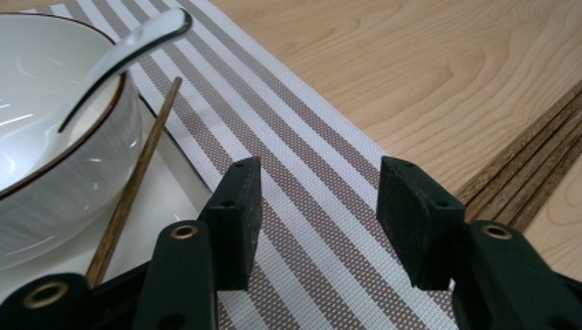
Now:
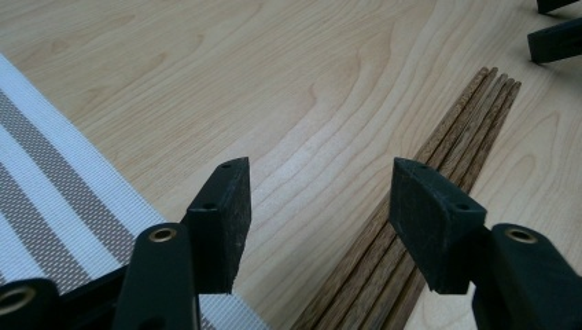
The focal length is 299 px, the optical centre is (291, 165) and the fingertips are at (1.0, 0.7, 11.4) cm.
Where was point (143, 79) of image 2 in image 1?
[322, 42]
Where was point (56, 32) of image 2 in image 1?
[255, 5]
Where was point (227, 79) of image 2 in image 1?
[382, 51]
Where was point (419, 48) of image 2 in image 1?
[534, 52]
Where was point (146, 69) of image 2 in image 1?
[322, 36]
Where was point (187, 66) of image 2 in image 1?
[352, 39]
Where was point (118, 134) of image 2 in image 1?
[311, 72]
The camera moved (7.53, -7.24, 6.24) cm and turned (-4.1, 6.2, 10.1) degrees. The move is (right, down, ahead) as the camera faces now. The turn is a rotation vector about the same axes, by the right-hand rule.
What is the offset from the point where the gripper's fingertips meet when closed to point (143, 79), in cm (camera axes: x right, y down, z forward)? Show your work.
Same point in image 1: (322, 42)
Lens distortion: small
With the camera's turn undone = (322, 42) rotated by (4.1, -6.2, -10.1) degrees = (266, 16)
Parallax in x = 266 − 143 = 123 px
Pixels from centre = 266 − 291 = -25 px
Depth = (focal length × move right − pixels from centre × move ahead) / parallax = (299 × 7.53 − (-25) × 6.24) / 123 = (2251.47 − (-156)) / 123 = 2407.47 / 123 = 19.6 cm
Right of the camera = (x − centre x) × depth / focal length = (143 − 291) × 19.6 / 299 = -9.7 cm
Down from the camera = (y − centre y) × depth / focal length = (79 − 165) × 19.6 / 299 = -5.6 cm
Offset = (right, down, depth) − fingertips = (-9.7, -5.6, 19.6) − (1.0, 0.7, 11.4) = (-10.7, -6.3, 8.2) cm
Would closing now pinch that exact spot? no
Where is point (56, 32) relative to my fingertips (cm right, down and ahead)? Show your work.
Same point in image 1: (255, 5)
Lens distortion: small
With the camera's turn undone = (255, 5) rotated by (4.1, -6.2, -10.1) degrees = (188, -16)
Parallax in x = 188 − 56 = 132 px
Pixels from centre = 188 − 291 = -103 px
Depth = (focal length × move right − pixels from centre × move ahead) / parallax = (299 × 7.53 − (-103) × 6.24) / 132 = (2251.47 − (-642.72)) / 132 = 2894.19 / 132 = 21.9 cm
Right of the camera ≈ -17.4 cm
Down from the camera ≈ -9.8 cm
Offset = (right, down, depth) − fingertips = (-17.4, -9.8, 21.9) − (1.0, 0.7, 11.4) = (-18.4, -10.5, 10.5) cm
Would closing now pinch that exact spot? no
